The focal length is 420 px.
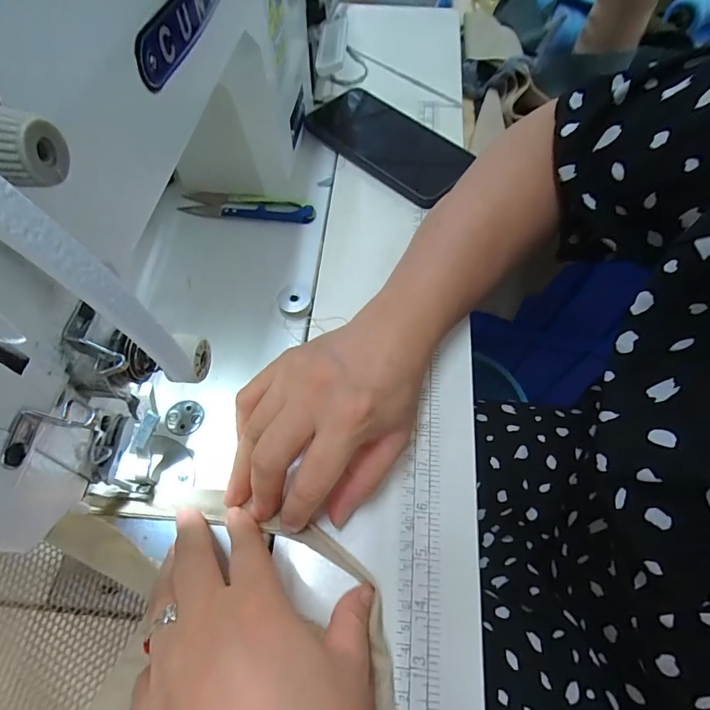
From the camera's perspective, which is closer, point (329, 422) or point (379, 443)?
point (329, 422)

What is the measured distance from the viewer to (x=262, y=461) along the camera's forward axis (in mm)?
214

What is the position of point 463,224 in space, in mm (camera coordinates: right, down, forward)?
(75, -90, 289)

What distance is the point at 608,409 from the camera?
244 millimetres

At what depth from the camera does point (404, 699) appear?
0.21 m

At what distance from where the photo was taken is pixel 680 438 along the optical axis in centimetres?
22.0

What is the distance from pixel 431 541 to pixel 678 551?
0.421ft

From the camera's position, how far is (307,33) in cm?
39.1

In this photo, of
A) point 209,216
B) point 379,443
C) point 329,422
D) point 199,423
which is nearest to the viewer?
point 329,422

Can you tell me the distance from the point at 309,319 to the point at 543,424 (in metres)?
0.28

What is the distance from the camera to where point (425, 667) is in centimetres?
21.2

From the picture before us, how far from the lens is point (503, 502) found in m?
0.41

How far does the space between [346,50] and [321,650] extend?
47.3cm

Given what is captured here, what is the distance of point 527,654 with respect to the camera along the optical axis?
31.1 cm

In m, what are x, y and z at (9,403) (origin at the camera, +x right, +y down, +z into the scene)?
(-0.098, 0.014, 0.118)

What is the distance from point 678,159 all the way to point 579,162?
6.1cm

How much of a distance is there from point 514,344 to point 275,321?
0.58 metres

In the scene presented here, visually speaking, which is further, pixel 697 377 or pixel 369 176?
pixel 369 176

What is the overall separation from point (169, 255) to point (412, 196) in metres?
0.21

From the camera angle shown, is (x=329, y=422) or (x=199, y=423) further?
(x=199, y=423)

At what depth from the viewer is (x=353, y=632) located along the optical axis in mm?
186

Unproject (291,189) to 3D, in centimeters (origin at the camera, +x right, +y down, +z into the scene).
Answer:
(-5.7, -14.8, 37.8)

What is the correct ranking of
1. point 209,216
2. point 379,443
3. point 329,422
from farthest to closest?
point 209,216
point 379,443
point 329,422
